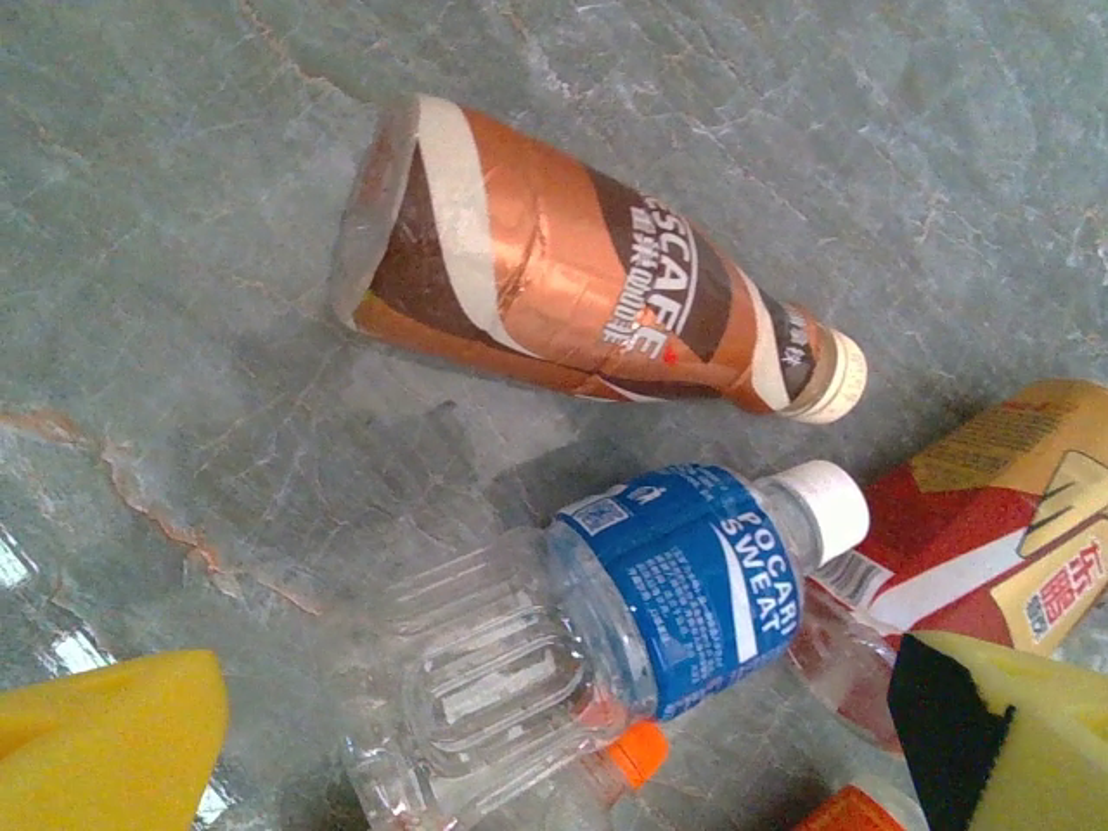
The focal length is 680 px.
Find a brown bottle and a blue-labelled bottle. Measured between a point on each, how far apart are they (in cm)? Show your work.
Brown bottle: at (494, 255), depth ≈ 14.2 cm
Blue-labelled bottle: at (506, 662), depth ≈ 16.0 cm
Gap in the image plane ≈ 9.1 cm
Depth gap = 16.0 − 14.2 = 1.8 cm
Straight-line distance = √(gap in the image plane² + depth gap²) = √(9.1² + 1.8²) = 9.3 cm
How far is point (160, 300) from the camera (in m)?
0.177
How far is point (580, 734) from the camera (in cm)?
16.5
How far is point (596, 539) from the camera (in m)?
0.174
